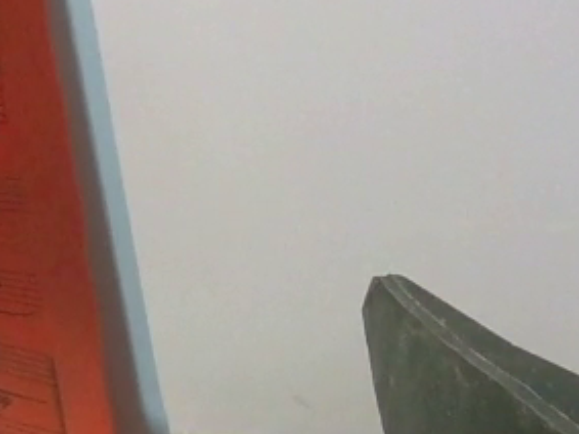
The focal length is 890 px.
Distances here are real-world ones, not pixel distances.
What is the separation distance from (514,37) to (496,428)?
616 mm

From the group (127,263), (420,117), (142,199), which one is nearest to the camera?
(127,263)

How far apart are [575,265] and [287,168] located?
241 mm

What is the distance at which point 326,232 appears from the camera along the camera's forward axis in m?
0.777

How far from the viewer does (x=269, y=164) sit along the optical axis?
2.484 feet

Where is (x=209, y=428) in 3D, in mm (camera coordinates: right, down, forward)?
(-83, 212, 899)

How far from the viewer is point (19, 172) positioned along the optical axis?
0.525ft

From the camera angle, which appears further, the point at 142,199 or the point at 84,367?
the point at 142,199

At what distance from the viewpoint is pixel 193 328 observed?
2.785 ft

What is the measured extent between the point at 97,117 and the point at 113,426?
0.061 meters

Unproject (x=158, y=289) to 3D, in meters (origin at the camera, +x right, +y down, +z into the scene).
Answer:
(-0.126, 0.068, 0.836)

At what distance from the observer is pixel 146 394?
0.172 m

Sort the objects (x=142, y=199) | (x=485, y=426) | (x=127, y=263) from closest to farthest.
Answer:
(x=485, y=426), (x=127, y=263), (x=142, y=199)

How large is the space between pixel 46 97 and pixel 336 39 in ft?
1.855

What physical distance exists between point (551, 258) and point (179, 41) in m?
0.347

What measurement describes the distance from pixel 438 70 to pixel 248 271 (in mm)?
247

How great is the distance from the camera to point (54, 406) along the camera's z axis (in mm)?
178

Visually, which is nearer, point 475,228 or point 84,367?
point 84,367

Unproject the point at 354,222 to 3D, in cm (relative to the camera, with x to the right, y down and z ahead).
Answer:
(5.2, 0.4, 76.8)

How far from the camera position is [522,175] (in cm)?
72.3

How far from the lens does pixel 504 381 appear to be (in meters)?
0.100

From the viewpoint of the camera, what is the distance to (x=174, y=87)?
2.426 ft
